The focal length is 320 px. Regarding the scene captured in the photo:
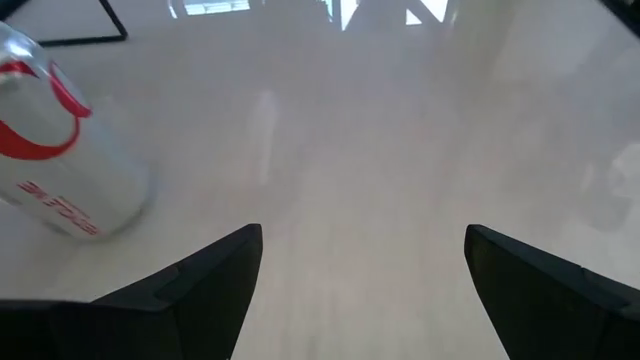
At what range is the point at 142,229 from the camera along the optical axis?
0.212 meters

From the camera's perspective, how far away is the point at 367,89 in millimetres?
275

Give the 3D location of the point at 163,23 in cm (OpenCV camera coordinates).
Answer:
(-19.1, -19.1, 38.3)

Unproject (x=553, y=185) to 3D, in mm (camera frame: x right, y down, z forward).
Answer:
(147, 1, 204)

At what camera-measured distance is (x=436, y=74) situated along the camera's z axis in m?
0.280

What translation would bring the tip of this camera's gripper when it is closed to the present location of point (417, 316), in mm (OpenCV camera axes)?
(38, 49, 56)

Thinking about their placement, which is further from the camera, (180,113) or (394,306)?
(180,113)

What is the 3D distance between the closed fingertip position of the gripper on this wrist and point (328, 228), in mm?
92

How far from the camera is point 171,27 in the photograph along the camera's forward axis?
0.374 m

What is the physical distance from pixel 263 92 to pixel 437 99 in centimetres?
14.8

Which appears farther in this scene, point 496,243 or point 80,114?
point 80,114

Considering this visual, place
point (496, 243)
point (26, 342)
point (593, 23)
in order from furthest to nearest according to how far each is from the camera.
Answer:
point (593, 23)
point (496, 243)
point (26, 342)

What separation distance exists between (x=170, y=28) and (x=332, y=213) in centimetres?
31.8

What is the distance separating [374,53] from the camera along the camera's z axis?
30.7 centimetres

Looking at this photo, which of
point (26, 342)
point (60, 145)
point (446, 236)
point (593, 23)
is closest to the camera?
point (26, 342)

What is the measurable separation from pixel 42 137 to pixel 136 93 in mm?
176

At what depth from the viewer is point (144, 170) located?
0.218 metres

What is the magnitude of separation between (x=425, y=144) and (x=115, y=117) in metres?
0.264

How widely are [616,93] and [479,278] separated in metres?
0.258

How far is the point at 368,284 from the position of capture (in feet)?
0.583

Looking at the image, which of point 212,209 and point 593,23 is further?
point 593,23

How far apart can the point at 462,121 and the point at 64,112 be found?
0.247 m

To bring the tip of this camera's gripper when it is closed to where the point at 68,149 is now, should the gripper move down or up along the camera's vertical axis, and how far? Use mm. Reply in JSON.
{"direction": "up", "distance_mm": 36}

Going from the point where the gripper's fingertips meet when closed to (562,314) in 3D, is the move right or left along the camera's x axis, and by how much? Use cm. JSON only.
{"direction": "right", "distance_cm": 3.7}

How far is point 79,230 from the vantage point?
0.620 feet

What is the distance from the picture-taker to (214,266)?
0.075 meters

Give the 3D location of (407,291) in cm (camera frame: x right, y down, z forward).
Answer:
(4.5, 5.8, 17.4)
